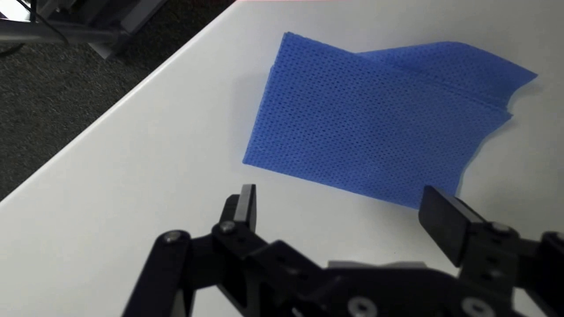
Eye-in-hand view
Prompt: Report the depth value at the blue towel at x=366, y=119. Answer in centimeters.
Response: 25.5 cm

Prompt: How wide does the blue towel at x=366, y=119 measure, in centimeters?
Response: 12.5 cm

